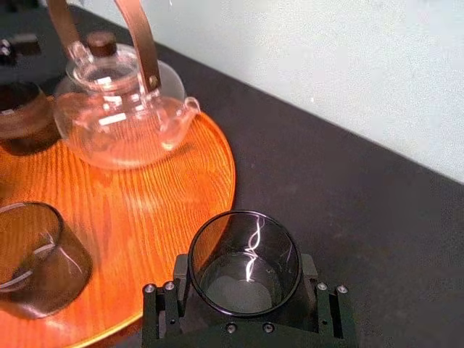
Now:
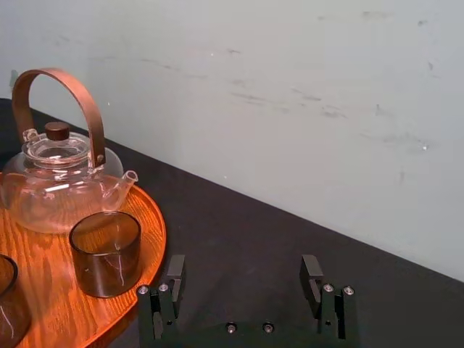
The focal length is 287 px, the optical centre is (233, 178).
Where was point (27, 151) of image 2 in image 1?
[73, 73]
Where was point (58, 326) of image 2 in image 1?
[116, 279]
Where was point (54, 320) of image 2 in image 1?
[113, 271]
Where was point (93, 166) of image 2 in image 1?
[146, 92]
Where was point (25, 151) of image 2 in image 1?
[70, 74]
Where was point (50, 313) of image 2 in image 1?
[109, 263]
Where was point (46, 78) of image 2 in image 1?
out of view
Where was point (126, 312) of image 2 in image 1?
hidden
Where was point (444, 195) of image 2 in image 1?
out of view
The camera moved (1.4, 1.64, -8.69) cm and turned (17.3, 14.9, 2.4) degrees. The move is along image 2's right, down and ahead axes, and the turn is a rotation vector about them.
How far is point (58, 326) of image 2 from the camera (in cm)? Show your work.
Match in image 1: (116, 279)
Lens distortion: small
Without the rotation = (116, 279) rotated by (-17.3, -14.9, -2.4) degrees = (-13, 433)
Disparity in y = 433 - 326 = 107 px
Pixels from centre = 433 - 178 = 255 px
Depth = (focal length * move down - pixels from centre * move ahead) / disparity = (287 * 1.64 - 255 * (-8.69)) / 107 = (470.68 - (-2215.95)) / 107 = 2686.63 / 107 = 25.1 cm
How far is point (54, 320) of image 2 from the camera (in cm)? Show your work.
Match in image 1: (113, 271)
Lens distortion: small
Without the rotation = (113, 271) rotated by (-17.3, -14.9, -2.4) degrees = (-16, 421)
Disparity in y = 421 - 320 = 101 px
Pixels from centre = 421 - 178 = 243 px
Depth = (focal length * move down - pixels from centre * move ahead) / disparity = (287 * 1.64 - 243 * (-8.69)) / 101 = (470.68 - (-2111.67)) / 101 = 2582.35 / 101 = 25.6 cm
